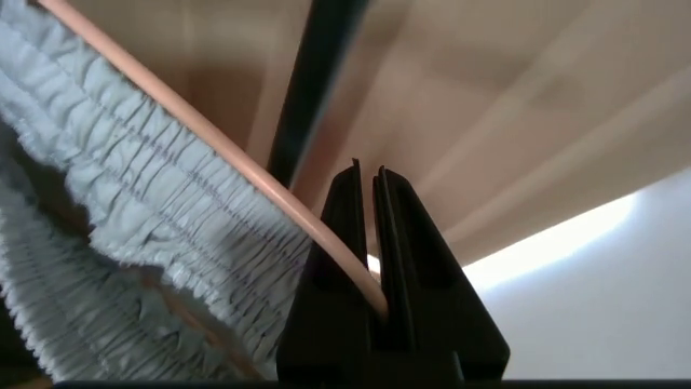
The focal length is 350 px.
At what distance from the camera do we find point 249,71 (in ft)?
1.742

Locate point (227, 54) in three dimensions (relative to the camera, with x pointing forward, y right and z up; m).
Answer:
(0.504, -0.166, 0.201)

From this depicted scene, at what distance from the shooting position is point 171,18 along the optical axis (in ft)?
1.494

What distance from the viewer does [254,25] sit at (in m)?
0.460

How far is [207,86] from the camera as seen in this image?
0.563m

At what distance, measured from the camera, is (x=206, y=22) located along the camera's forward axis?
1.502 feet

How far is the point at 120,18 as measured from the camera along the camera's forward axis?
46.0 centimetres

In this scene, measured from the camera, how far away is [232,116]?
2.060ft

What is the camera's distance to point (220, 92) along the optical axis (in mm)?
574

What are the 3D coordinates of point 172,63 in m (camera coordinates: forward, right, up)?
(0.522, -0.255, 0.196)

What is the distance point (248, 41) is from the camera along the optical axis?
18.94 inches

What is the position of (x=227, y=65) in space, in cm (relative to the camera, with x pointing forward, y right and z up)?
(52.1, -17.2, 19.1)
